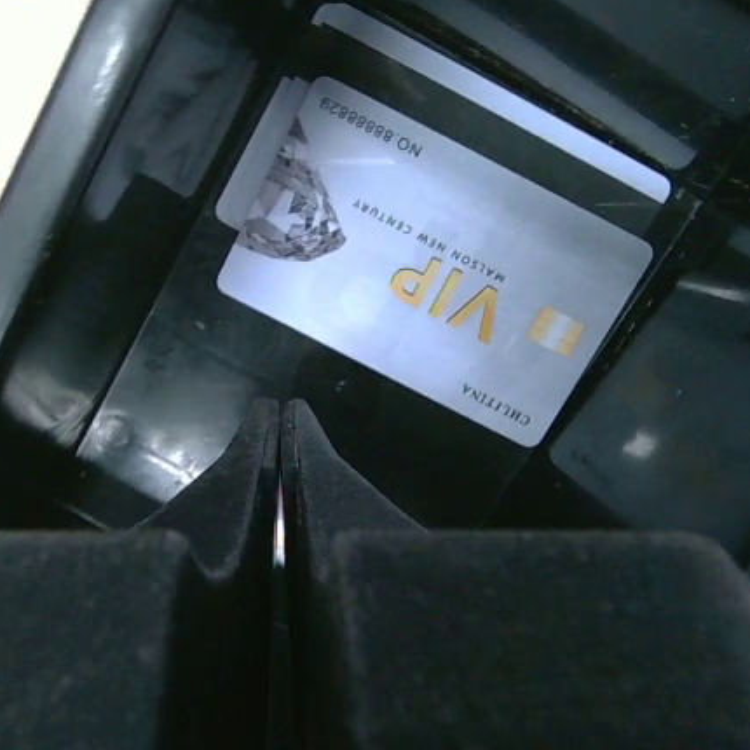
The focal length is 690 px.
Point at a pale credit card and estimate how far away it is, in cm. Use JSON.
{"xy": [391, 245], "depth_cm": 15.8}
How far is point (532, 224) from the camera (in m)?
0.154
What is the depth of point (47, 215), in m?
0.088
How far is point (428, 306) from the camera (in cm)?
16.0
